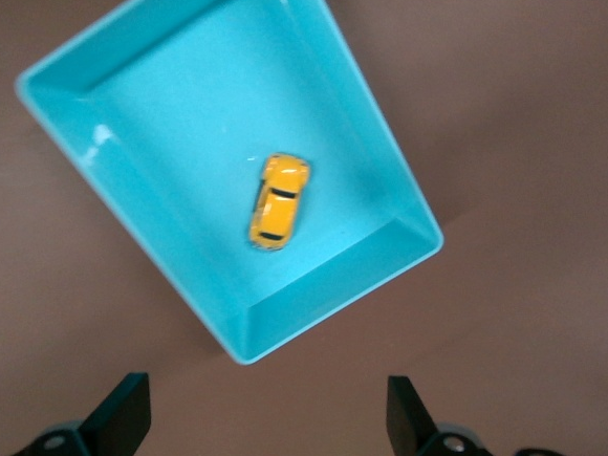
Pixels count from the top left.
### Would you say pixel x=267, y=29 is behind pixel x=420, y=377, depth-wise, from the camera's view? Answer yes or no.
No.

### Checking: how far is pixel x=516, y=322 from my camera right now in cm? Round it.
Approx. 56cm.

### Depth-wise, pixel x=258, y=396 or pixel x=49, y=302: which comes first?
Pixel x=49, y=302.

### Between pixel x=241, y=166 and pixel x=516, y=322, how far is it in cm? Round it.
Approx. 43cm.

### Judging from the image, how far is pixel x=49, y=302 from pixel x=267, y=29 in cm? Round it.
Approx. 39cm.

